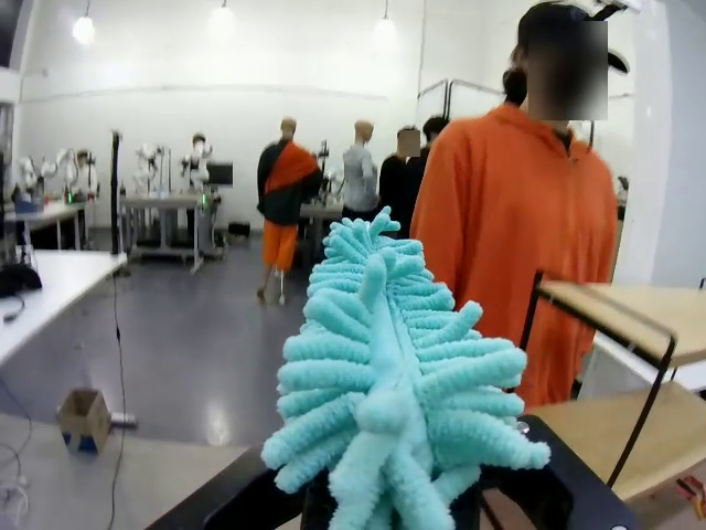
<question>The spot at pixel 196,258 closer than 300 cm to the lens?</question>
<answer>no</answer>
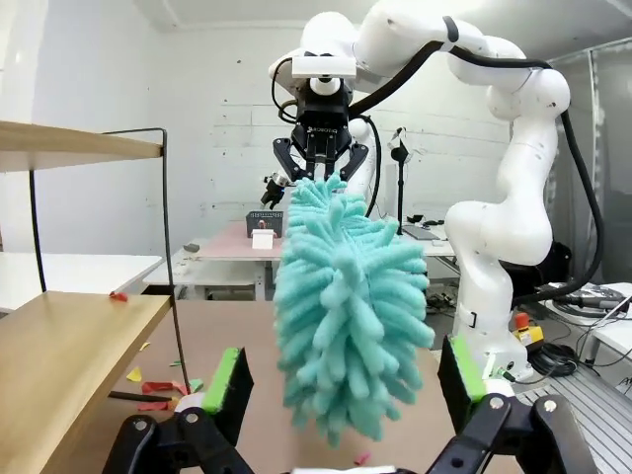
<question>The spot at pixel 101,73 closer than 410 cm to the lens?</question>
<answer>yes</answer>
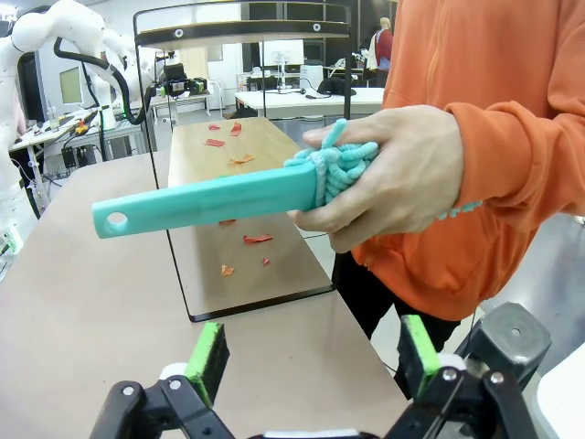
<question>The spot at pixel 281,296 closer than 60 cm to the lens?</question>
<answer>yes</answer>
